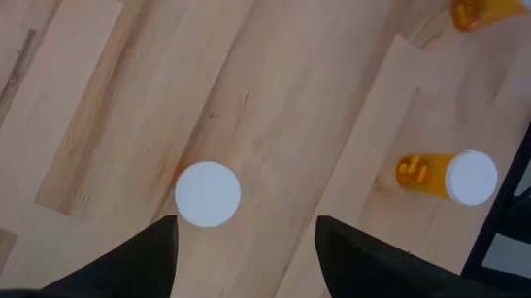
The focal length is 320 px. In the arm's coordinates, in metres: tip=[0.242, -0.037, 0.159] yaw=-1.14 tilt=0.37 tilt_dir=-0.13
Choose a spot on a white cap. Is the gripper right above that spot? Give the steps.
White cap: pixel (471, 180)
Going straight down, the gripper lands at: (206, 200)
Offset right in the image ~ 0.222 m
Offset up in the image ~ 0.011 m
Image right, in the arm's axes = (cos(yaw), sin(yaw)) = (cos(-1.14), sin(-1.14)) = (0.418, -0.909)
Image up, in the arm's axes = (-sin(yaw), cos(yaw)) = (0.909, 0.418)
Move = offset right * image right + offset up * image up = 0.222 * (0.418, -0.909) + 0.011 * (0.909, 0.418) = (0.103, -0.197) m
Goal = tip + move = (0.242, -0.037) + (0.103, -0.197) = (0.345, -0.234) m
Length of the move = sqrt(0.103**2 + (-0.197)**2) = 0.222 m
Lined up (within 0.02 m)? 0.222 >= 0.02, so no
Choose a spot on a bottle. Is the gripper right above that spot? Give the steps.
Bottle: pixel (476, 14)
Going straight down, the gripper lands at: (206, 200)
Offset right in the image ~ 0.266 m
Offset up in the image ~ 0.168 m
Image right, in the arm's axes = (cos(yaw), sin(yaw)) = (cos(-1.14), sin(-1.14)) = (0.418, -0.909)
Image up, in the arm's axes = (-sin(yaw), cos(yaw)) = (0.909, 0.418)
Move = offset right * image right + offset up * image up = 0.266 * (0.418, -0.909) + 0.168 * (0.909, 0.418) = (0.264, -0.172) m
Goal = tip + move = (0.242, -0.037) + (0.264, -0.172) = (0.506, -0.209) m
Length of the move = sqrt(0.264**2 + (-0.172)**2) = 0.315 m
Lined up (within 0.02 m)? 0.315 >= 0.02, so no
